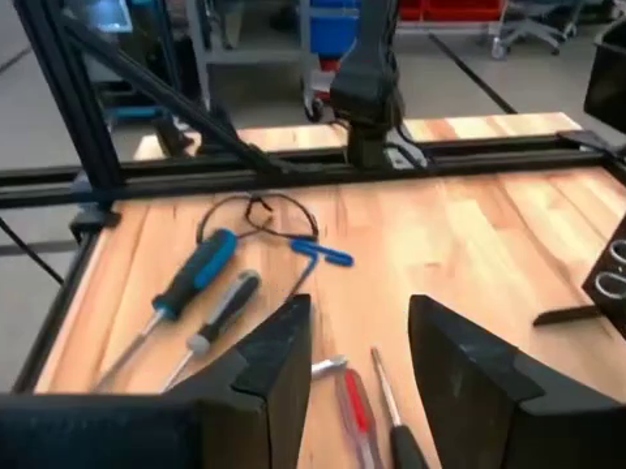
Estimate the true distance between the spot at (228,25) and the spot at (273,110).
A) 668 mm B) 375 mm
A)
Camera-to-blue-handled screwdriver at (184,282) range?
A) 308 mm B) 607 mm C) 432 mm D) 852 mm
C)
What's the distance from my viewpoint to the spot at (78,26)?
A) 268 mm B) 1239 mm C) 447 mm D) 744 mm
C)
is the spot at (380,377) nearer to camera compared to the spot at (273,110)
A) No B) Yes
B)
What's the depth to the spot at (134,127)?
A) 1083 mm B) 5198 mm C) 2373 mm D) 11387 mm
C)
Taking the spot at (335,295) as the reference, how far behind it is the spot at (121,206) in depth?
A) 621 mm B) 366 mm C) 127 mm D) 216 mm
C)
